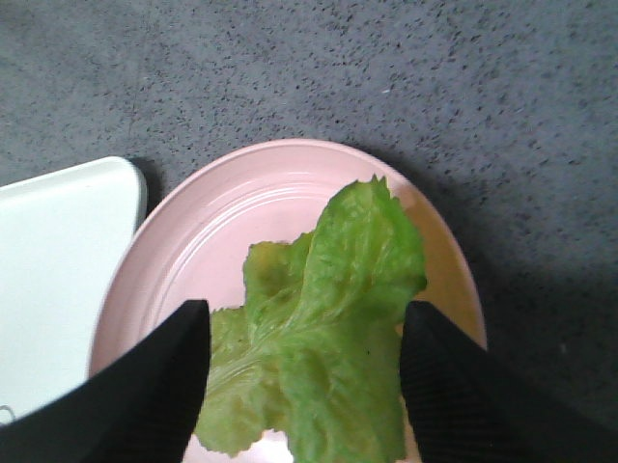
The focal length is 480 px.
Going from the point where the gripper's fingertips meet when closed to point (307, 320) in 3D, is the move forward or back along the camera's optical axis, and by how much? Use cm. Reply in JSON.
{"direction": "forward", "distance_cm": 6.4}

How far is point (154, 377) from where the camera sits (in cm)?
8.0

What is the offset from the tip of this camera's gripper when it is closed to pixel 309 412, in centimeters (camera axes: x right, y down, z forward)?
(0.0, 4.0, 5.3)

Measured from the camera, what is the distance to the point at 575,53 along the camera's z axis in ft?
0.701

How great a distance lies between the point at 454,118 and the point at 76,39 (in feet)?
1.156

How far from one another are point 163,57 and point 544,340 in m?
0.308

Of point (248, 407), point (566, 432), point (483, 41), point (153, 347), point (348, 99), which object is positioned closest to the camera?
point (566, 432)

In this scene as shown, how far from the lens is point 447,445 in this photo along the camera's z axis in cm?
9.0

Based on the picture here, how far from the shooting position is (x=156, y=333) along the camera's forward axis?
0.316 ft

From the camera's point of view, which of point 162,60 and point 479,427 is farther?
point 162,60

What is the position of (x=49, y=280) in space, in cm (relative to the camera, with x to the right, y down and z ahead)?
(-17.5, 4.2, 32.4)

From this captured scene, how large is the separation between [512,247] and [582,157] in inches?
1.86

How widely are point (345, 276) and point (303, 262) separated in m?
0.038

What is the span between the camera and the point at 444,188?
21.3 centimetres

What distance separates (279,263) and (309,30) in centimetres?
15.3

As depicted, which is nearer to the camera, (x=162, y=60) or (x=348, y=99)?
(x=348, y=99)

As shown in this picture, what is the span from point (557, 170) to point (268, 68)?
17.7cm

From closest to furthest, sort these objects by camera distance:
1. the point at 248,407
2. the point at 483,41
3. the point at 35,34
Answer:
the point at 248,407 < the point at 483,41 < the point at 35,34

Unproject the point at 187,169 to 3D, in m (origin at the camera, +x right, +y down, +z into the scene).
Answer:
(-0.077, -0.031, 0.303)

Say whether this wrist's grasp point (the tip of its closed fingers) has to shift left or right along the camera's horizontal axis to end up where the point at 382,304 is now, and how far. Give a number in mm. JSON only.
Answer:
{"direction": "right", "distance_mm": 27}

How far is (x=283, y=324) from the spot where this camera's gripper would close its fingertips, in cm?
7.8

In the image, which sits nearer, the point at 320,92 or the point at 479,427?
the point at 479,427

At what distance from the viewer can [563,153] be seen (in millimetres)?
200

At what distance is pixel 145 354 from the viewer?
0.088 metres

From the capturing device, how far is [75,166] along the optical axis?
0.337 meters

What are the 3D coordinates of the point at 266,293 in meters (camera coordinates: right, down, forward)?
(-0.019, 0.034, 0.215)

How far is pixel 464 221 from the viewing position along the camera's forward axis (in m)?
0.205
